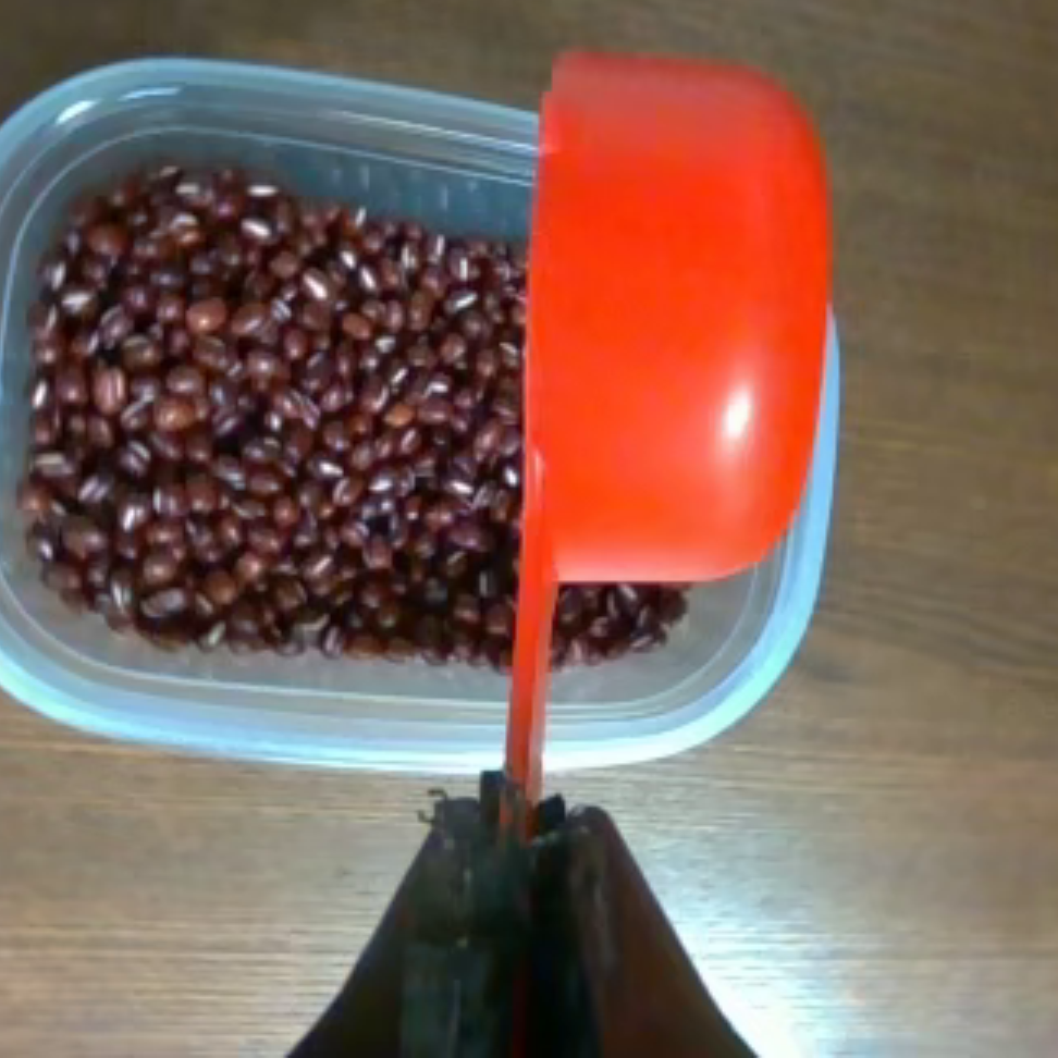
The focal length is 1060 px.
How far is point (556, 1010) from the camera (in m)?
0.072
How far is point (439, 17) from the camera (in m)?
0.264
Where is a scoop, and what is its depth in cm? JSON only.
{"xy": [677, 213], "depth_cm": 9.6}
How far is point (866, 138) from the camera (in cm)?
29.4
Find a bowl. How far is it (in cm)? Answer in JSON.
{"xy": [416, 155], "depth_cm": 19.6}
